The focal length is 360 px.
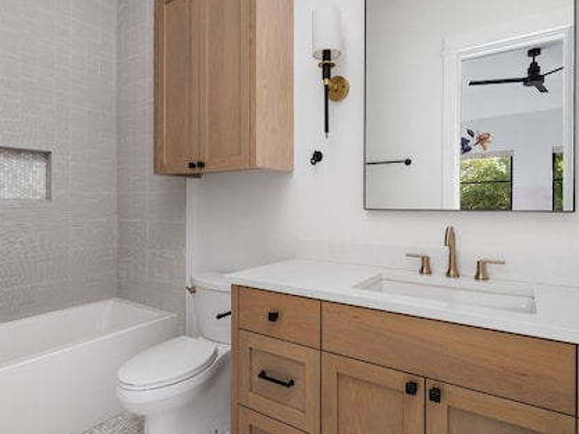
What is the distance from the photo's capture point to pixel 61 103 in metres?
2.30

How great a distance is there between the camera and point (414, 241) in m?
1.50

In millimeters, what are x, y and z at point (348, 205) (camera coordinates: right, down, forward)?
(268, -58, 1663)

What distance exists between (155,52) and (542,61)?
5.86 feet

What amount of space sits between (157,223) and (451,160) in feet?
5.90

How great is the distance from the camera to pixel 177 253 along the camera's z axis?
7.50 feet

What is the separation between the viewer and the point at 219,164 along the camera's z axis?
170 cm

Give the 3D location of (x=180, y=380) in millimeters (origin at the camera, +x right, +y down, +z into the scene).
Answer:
(-452, 670, 1514)

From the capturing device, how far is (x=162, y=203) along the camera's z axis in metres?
2.35

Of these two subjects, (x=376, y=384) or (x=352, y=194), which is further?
(x=352, y=194)

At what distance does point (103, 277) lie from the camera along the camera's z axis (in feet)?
8.39

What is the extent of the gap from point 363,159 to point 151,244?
1.56 metres

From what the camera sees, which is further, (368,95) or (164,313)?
(164,313)

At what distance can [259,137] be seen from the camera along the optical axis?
160 cm

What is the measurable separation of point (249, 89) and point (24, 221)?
1634 millimetres

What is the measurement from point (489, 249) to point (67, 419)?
2024 millimetres

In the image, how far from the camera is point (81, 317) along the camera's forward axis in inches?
93.6

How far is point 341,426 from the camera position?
1118 mm

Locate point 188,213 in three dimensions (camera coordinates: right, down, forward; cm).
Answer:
(-63, -3, 224)

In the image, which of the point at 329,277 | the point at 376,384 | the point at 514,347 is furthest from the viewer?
the point at 329,277

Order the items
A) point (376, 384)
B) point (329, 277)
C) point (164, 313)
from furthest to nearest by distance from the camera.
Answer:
1. point (164, 313)
2. point (329, 277)
3. point (376, 384)

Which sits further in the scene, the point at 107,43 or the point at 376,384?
the point at 107,43

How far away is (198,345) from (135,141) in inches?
58.4
